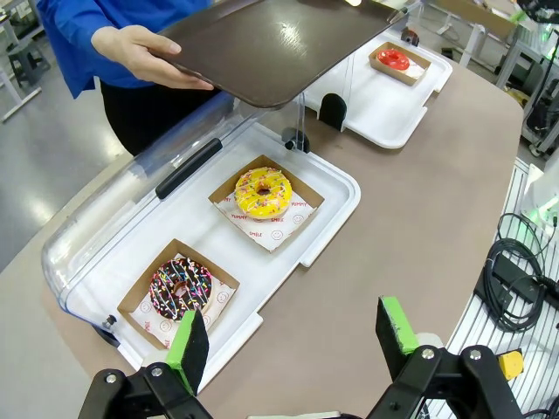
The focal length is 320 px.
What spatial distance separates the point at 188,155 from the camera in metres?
0.35

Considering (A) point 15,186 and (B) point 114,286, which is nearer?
(B) point 114,286

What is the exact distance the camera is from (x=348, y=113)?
64.2 centimetres

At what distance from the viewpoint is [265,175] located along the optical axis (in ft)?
1.72

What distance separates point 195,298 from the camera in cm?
41.1

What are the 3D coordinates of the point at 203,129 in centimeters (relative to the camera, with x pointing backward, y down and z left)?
(-37.3, -10.4, 9.3)

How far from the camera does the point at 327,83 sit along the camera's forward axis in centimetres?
69.2

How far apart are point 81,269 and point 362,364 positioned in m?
0.39

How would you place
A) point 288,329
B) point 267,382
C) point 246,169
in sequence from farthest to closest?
point 246,169, point 288,329, point 267,382

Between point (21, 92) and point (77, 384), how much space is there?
269.1 centimetres

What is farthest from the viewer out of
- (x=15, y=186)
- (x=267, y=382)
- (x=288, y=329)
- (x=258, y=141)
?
(x=15, y=186)

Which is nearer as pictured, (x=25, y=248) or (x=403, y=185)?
(x=403, y=185)

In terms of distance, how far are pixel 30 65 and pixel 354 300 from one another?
3.34 meters

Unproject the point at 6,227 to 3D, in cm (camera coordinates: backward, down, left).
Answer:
(-145.5, 8.5, 171.2)

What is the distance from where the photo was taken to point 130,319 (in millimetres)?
411

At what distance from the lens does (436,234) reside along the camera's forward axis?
511 millimetres

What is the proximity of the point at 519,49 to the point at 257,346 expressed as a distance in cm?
220.1

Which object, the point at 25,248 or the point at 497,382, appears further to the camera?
the point at 25,248

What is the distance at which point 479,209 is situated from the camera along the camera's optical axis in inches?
21.21

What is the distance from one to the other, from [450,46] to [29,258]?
3811mm

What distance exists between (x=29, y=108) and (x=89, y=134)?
0.99 metres

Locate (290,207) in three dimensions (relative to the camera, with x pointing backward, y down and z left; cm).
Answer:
(-52.1, -1.1, -1.9)

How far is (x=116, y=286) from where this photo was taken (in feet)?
1.49
